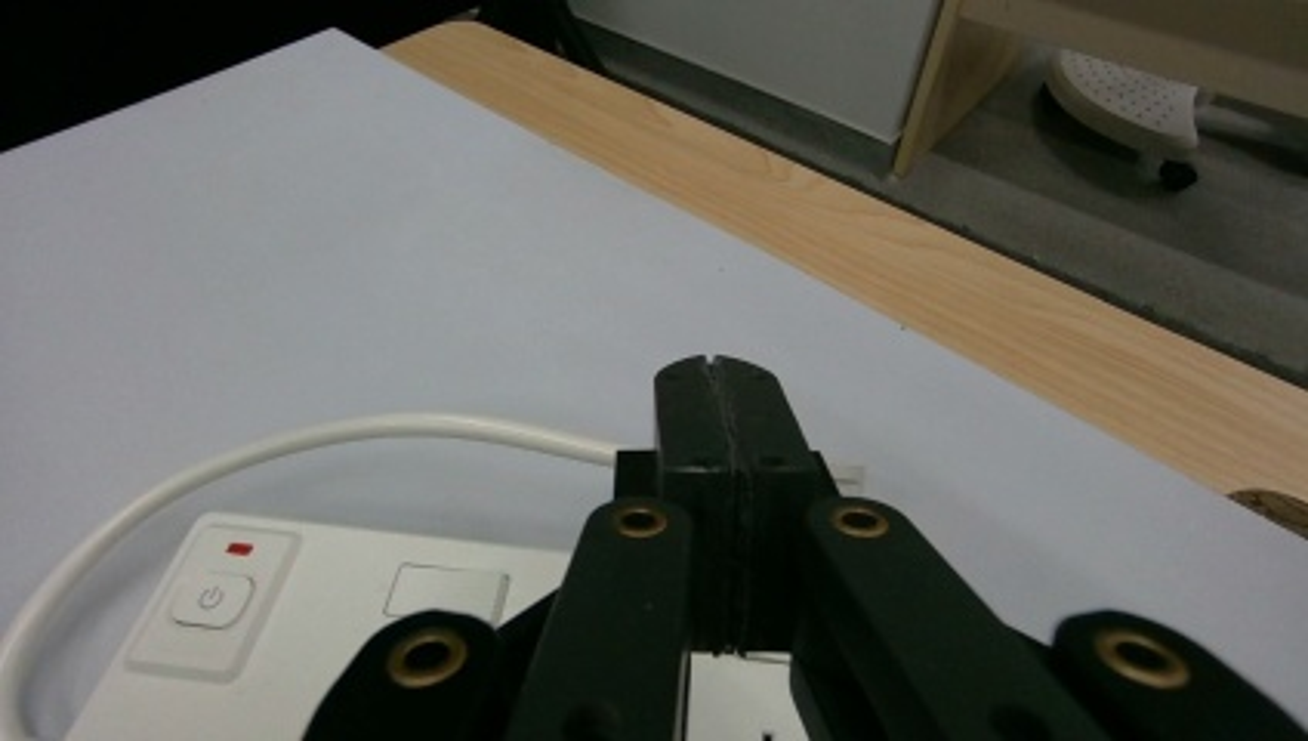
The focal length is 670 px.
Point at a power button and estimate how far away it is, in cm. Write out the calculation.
Position in the image: (211, 597)
Edges: (174, 602), (248, 602)
Size in pixels = 248 − 174 = 74 px
True size ≈ 1.9 cm
Distance from the camera = focal length × true size / size in pixels = 670 × 1.9 / 74 = 17.2 cm
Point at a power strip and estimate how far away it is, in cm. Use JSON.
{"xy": [279, 594], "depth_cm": 17.2}
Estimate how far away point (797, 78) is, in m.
1.39
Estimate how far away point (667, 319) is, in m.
0.27
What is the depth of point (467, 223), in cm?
30.7
